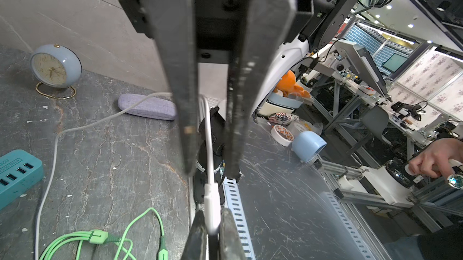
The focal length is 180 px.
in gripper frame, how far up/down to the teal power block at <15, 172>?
Down 9.5 centimeters.
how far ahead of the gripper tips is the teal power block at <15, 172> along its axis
14.0 centimeters.
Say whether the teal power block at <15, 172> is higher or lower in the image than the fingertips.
Higher.
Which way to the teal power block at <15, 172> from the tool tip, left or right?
Left.
